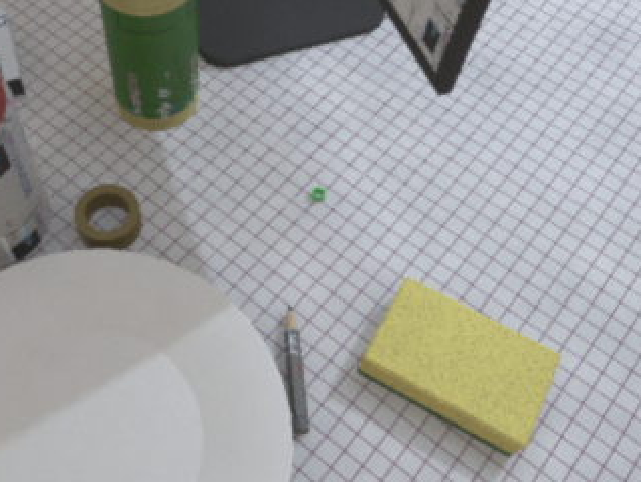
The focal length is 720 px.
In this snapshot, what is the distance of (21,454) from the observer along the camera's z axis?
412mm

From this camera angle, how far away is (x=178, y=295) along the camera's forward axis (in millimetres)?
469

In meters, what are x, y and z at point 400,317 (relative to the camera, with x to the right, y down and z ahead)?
(0.049, 0.049, 0.470)

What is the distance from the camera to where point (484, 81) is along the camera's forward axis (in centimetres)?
61.8

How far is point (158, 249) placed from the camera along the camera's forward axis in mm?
499

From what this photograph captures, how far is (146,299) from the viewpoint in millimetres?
467

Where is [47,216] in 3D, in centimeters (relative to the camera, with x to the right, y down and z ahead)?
(-19.2, -1.7, 48.2)

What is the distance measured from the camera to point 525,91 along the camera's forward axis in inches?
24.32

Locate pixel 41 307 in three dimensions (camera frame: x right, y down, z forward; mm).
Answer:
(-185, 44, 454)

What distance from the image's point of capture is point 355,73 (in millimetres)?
606

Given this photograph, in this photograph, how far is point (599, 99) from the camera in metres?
0.622

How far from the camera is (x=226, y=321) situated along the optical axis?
463 millimetres
